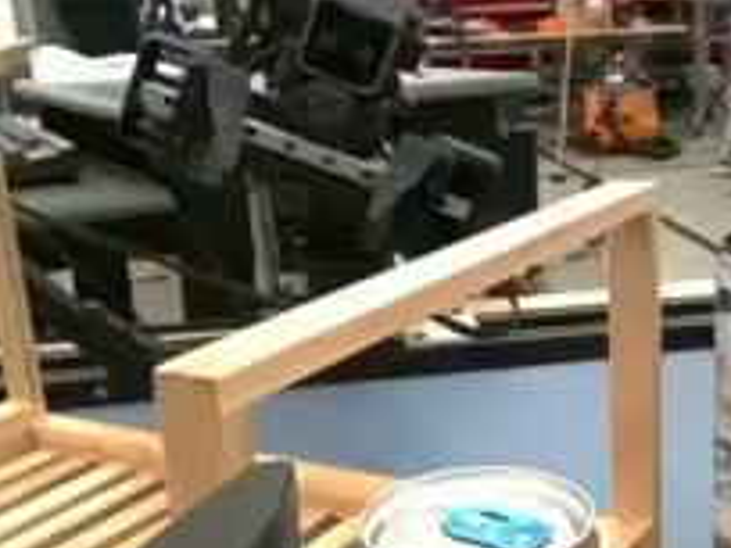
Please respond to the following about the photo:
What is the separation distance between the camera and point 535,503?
265mm

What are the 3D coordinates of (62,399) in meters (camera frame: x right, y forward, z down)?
(-0.211, 0.846, 0.091)

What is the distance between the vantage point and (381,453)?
685mm

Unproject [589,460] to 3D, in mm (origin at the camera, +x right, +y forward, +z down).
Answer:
(129, 640, 107)

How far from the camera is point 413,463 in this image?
0.662 meters

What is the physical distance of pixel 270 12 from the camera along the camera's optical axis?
0.627m

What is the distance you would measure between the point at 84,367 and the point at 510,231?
0.569 metres

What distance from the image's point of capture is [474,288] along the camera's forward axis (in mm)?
330

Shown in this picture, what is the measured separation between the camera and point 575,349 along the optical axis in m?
0.862

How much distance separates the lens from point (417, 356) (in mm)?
843

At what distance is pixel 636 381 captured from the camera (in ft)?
1.493

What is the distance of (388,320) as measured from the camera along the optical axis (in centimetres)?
30.2

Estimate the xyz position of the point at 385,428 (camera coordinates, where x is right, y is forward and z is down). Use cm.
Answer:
(1.5, 72.7, 9.8)
